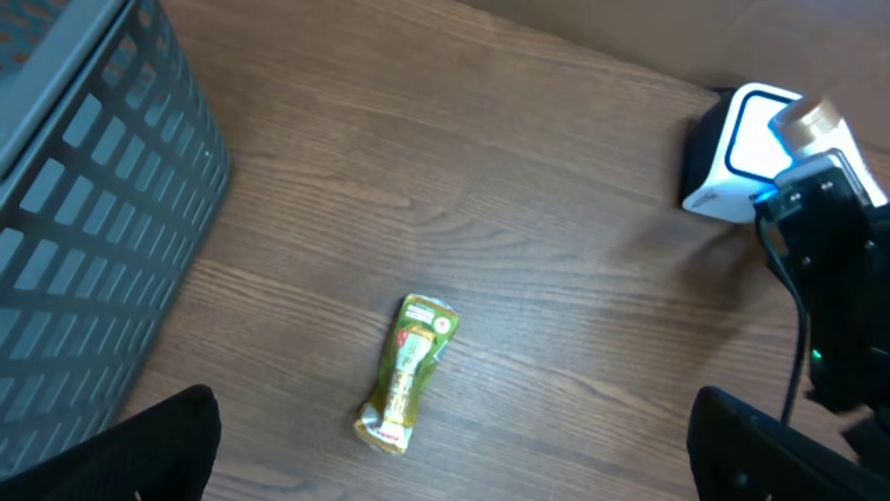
For someone facing the lens head-on, which arm, left or right, could reach the grey slatted basket at (116, 171) without crossing their body? right
With sorted(objs, key=lambda o: o.x), would the grey slatted basket at (116, 171) appear after or before a detection at the image's centre column? before
